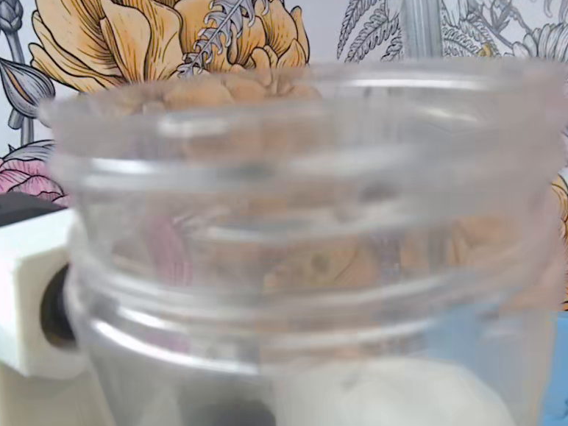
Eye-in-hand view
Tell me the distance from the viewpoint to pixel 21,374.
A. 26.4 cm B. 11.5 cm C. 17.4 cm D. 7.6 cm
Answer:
B
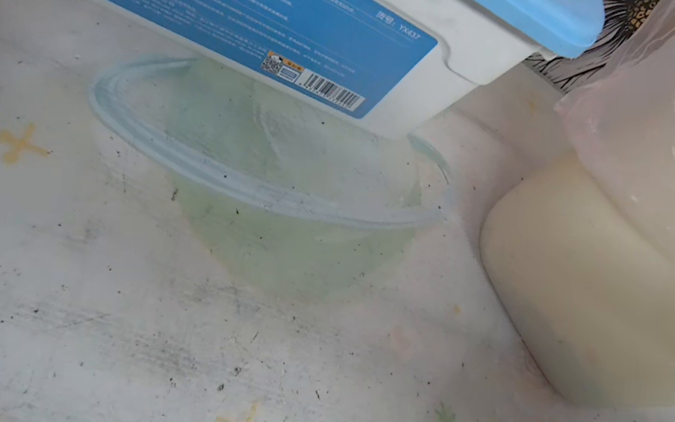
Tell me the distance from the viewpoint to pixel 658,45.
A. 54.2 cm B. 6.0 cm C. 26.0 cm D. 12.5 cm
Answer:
C
